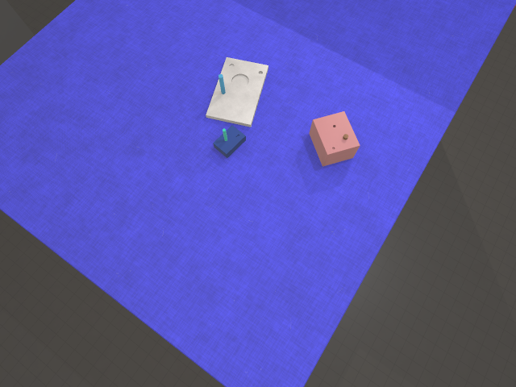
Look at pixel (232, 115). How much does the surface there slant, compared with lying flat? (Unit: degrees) 1°
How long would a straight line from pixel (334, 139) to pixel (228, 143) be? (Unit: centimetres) 24.6 centimetres
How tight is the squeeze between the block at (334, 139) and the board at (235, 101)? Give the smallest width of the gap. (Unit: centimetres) 14.4 centimetres
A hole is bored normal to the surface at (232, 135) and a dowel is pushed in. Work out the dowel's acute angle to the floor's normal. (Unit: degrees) 1°
